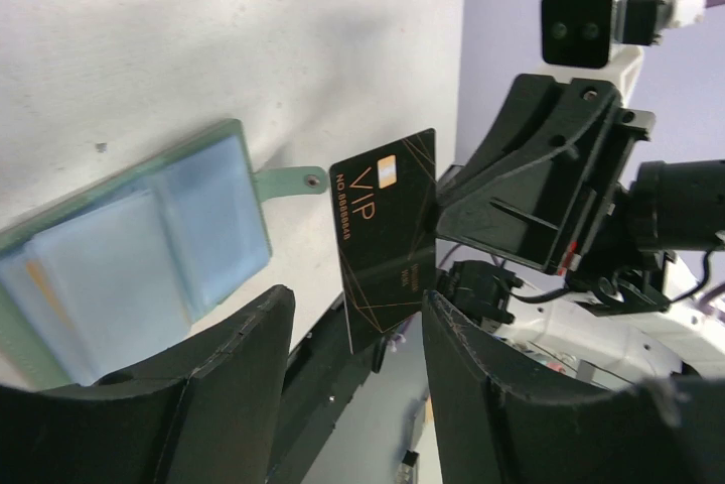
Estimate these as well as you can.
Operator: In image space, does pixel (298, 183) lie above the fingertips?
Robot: Yes.
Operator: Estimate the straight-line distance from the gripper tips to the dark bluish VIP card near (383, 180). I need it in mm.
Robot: The distance separating the dark bluish VIP card near (383, 180) from the fingertips is 45 mm.
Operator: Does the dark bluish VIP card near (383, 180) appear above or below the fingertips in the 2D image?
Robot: In the 2D image, the dark bluish VIP card near (383, 180) is above the fingertips.
